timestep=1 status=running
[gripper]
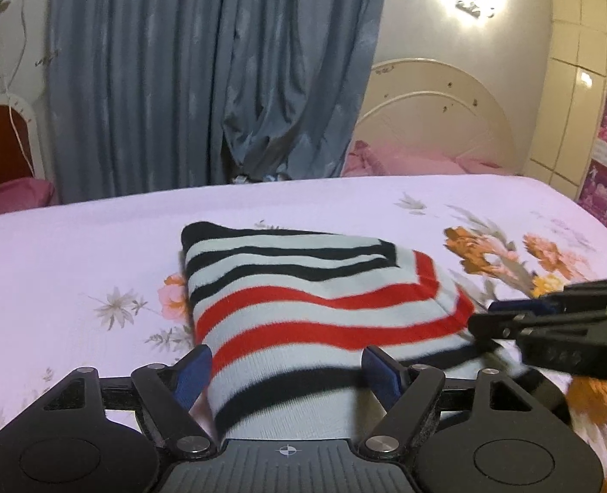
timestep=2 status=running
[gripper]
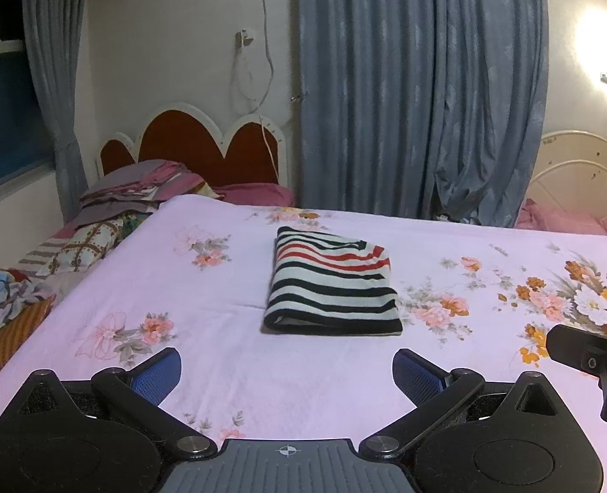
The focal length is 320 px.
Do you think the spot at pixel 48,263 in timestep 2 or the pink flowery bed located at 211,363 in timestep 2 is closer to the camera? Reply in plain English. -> The pink flowery bed located at 211,363 in timestep 2 is closer.
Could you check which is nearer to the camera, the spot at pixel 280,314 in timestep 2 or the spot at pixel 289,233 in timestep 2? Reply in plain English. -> the spot at pixel 280,314 in timestep 2
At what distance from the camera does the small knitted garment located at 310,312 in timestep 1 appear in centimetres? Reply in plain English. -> The camera is 18.8 cm from the small knitted garment located at 310,312 in timestep 1.
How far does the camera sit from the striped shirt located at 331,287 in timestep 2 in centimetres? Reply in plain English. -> Maybe 56.5 cm.
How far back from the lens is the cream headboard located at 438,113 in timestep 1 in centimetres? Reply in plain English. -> Close to 168.2 cm.
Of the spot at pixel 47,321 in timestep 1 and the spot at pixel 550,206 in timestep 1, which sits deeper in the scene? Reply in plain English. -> The farther one is the spot at pixel 550,206 in timestep 1.
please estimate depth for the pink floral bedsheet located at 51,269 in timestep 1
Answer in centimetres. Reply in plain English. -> About 26.0 cm from the camera.
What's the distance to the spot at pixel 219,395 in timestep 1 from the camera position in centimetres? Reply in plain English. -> It's 14.2 cm away.
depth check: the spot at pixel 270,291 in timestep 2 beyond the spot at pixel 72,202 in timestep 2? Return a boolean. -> False
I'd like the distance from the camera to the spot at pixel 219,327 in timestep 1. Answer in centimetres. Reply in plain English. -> Looks like 17.8 cm.
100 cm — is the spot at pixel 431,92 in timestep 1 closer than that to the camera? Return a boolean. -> False
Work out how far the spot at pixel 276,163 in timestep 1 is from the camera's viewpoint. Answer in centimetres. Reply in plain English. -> The depth is 141.3 cm.
